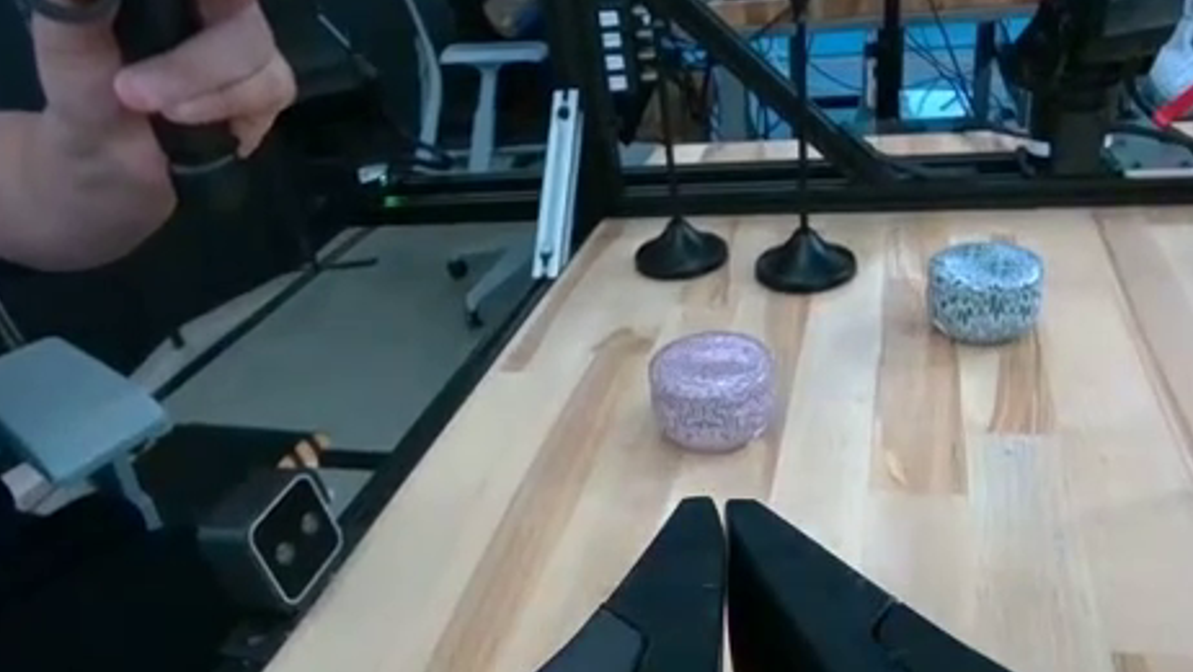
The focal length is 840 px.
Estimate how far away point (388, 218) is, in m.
0.767
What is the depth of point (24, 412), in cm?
55.4
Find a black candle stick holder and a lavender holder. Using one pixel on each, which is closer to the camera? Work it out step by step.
Black candle stick holder: at (688, 252), depth ≈ 59.8 cm
Lavender holder: at (716, 365), depth ≈ 41.3 cm
Comparison: 41.3 < 59.8
Closer to the camera: lavender holder
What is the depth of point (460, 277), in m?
2.757
